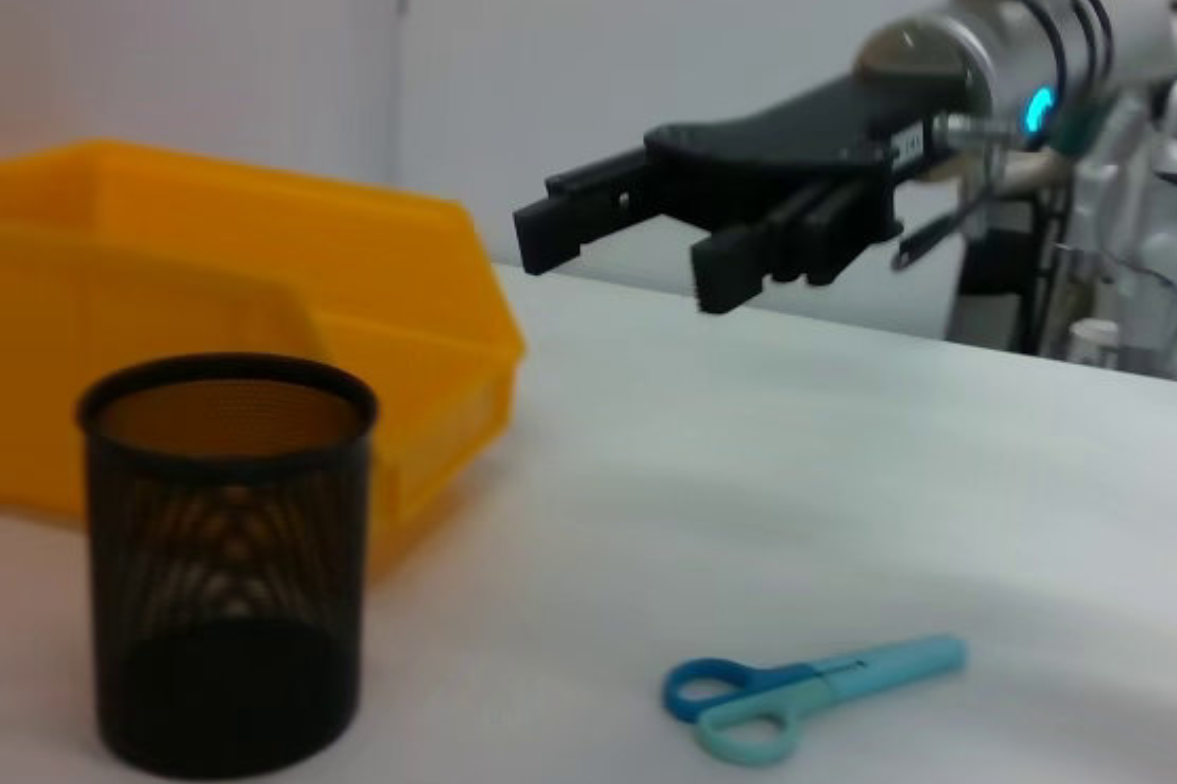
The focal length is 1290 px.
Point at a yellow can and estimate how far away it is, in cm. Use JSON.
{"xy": [257, 318], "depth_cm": 44.8}
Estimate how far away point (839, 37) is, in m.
0.821
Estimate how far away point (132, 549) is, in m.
0.360
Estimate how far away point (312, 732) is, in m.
0.391
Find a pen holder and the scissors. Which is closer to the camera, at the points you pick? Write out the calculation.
Pen holder: pixel (223, 562), depth ≈ 36.1 cm
Scissors: pixel (816, 685), depth ≈ 44.2 cm
Compare the depths: 36.1 < 44.2
Closer: pen holder
